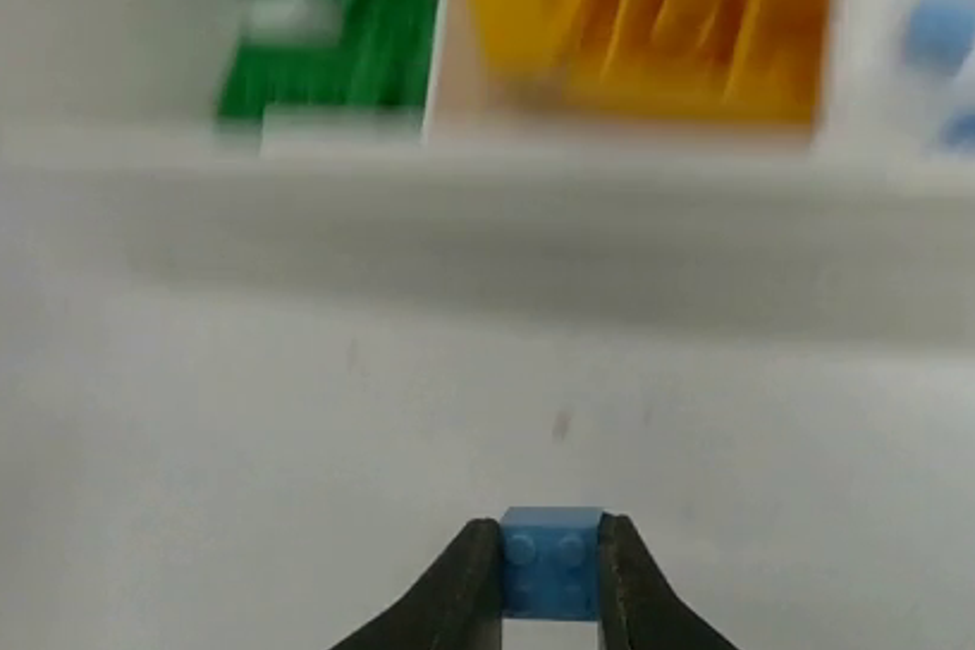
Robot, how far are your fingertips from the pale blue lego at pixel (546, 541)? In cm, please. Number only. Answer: 0.3
